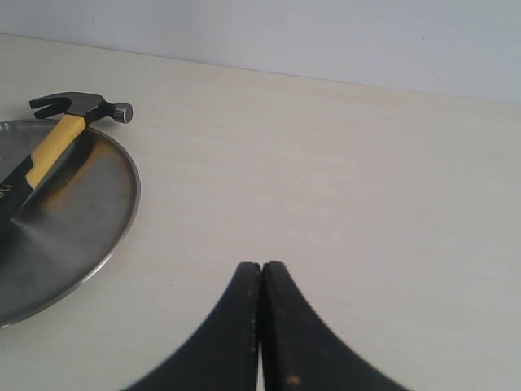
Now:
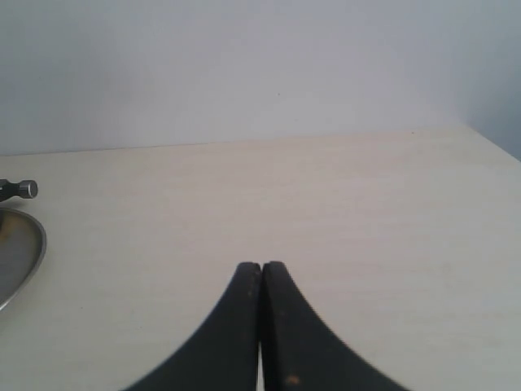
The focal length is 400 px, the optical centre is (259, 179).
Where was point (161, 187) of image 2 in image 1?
[259, 137]
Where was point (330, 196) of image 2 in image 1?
[450, 197]
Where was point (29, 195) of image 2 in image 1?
[124, 121]
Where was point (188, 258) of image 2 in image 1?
[281, 247]
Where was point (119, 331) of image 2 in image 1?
hidden
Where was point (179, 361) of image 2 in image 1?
on the gripper
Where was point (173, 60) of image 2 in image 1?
out of view
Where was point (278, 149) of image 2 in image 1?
[396, 109]
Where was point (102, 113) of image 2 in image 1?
[205, 25]
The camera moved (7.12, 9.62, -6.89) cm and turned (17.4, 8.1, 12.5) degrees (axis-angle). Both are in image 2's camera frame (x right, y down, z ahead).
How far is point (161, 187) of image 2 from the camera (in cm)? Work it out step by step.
In image 1: (259, 137)
Lens distortion: small
With the camera's turn undone = (259, 137) rotated by (-17.4, -8.1, -12.5) degrees = (206, 267)
Disparity in y = 267 − 187 = 80 px
Pixels from centre = 267 − 179 = 88 px
Depth = (focal length × move down − pixels from centre × move ahead) ÷ disparity = (400 × 9.62 − 88 × (-6.89)) ÷ 80 = (3848 − (-606.32)) ÷ 80 = 4454.32 ÷ 80 = 55.7 cm
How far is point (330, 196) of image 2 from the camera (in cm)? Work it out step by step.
In image 1: (450, 197)
Lens distortion: small
With the camera's turn undone = (450, 197) rotated by (-17.4, -8.1, -12.5) degrees = (404, 282)
Disparity in y = 282 − 196 = 86 px
Pixels from centre = 282 − 179 = 103 px
Depth = (focal length × move down − pixels from centre × move ahead) ÷ disparity = (400 × 9.62 − 103 × (-6.89)) ÷ 86 = (3848 − (-709.67)) ÷ 86 = 4557.67 ÷ 86 = 53.0 cm
